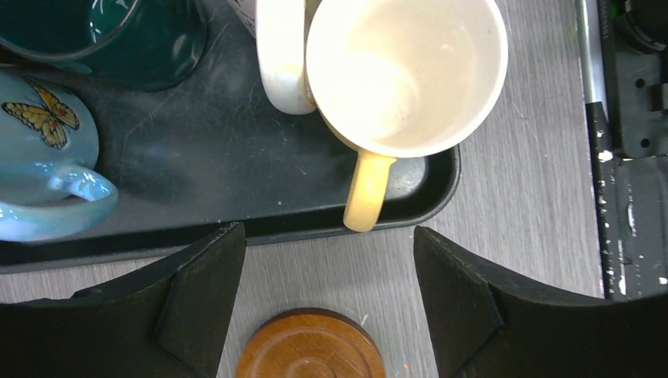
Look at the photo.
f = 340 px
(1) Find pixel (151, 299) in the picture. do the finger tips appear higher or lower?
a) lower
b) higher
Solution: b
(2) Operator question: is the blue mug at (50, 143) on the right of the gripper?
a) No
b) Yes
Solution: a
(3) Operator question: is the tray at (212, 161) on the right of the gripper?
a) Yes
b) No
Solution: b
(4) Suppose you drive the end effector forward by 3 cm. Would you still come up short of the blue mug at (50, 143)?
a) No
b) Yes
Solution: b
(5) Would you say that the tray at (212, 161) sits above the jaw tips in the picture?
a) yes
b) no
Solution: a
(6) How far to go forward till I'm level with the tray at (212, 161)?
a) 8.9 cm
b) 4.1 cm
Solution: a
